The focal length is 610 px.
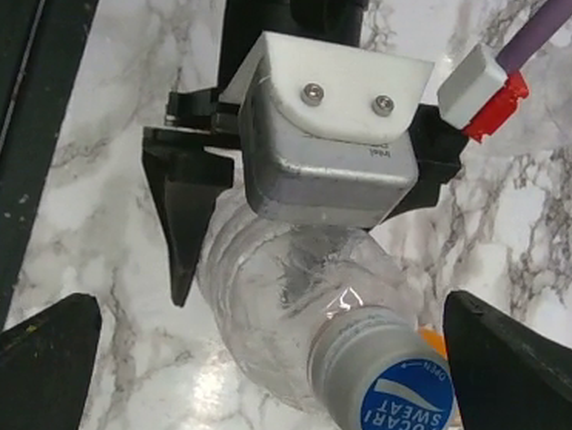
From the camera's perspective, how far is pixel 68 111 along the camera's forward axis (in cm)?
42.5

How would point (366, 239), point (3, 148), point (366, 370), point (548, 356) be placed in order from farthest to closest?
point (3, 148), point (366, 239), point (366, 370), point (548, 356)

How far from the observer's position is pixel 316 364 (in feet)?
0.513

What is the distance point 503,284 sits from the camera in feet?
1.612

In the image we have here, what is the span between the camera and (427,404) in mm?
141

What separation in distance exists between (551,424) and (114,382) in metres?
0.385

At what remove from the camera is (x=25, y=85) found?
422mm

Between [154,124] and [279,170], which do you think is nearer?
[279,170]

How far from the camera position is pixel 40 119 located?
42.3 centimetres

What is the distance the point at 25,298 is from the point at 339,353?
12.98 inches

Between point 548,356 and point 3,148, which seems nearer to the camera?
point 548,356

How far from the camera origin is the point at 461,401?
0.436 feet

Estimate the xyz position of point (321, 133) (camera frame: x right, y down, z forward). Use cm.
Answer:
(0.9, -2.1, 15.4)

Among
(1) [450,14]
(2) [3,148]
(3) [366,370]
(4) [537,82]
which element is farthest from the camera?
(1) [450,14]

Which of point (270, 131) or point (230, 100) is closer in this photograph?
point (270, 131)

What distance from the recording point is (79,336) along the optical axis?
0.449 feet

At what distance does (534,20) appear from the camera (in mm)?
152

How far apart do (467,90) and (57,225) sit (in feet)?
1.109

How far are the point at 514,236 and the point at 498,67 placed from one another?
1.210 feet

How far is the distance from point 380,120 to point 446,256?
34.3cm

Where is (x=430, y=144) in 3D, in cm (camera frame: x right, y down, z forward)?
(4.0, -2.0, 16.8)

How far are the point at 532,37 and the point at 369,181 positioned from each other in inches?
2.15

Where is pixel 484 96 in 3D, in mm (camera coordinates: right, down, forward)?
(51, -30, 155)
